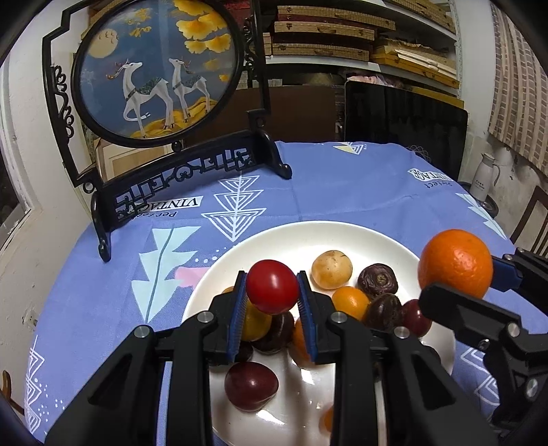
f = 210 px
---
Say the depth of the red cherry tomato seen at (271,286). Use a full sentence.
The image puts the red cherry tomato seen at (271,286) at a depth of 4 inches.
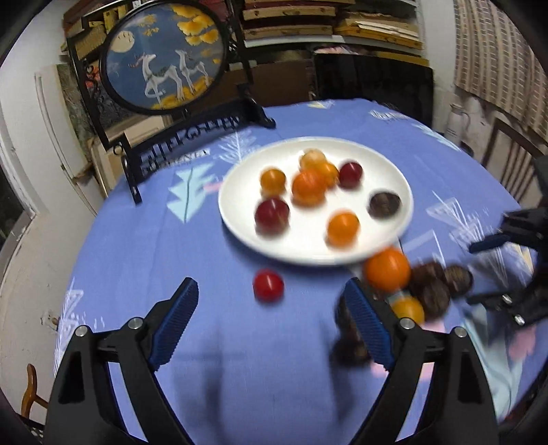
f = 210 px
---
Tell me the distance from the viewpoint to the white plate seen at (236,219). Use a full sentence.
The image puts the white plate seen at (236,219) at a depth of 10 inches.
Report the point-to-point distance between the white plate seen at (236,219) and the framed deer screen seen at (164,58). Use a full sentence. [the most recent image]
The white plate seen at (236,219) and the framed deer screen seen at (164,58) are 16 inches apart.
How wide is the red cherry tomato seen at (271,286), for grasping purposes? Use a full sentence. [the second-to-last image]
A gripper closing on the red cherry tomato seen at (271,286) needs an opening of about 1 inch.
